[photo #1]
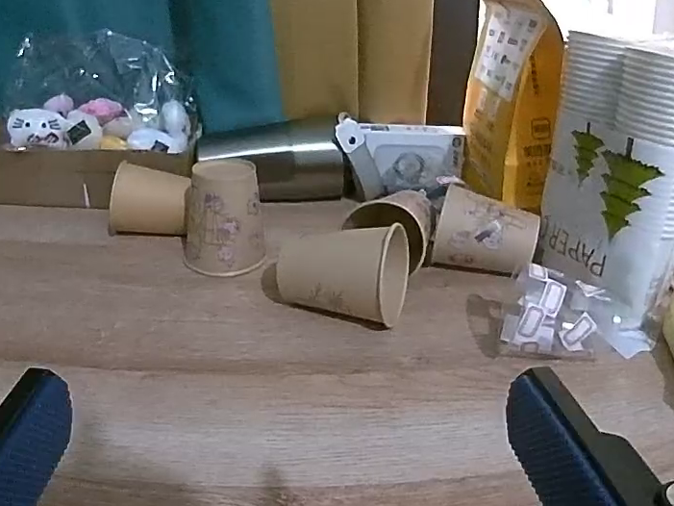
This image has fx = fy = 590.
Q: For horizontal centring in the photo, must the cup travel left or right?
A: right
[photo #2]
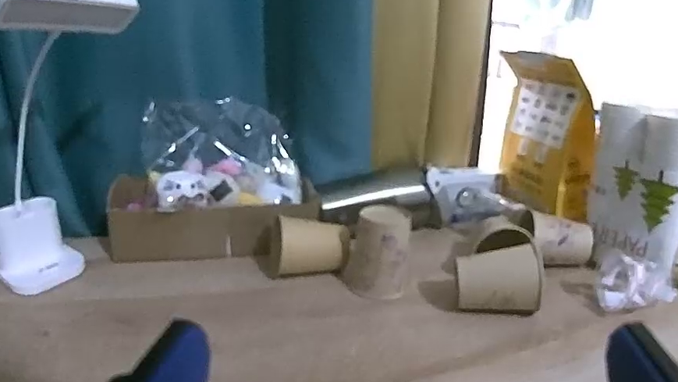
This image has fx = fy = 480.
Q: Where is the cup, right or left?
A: right
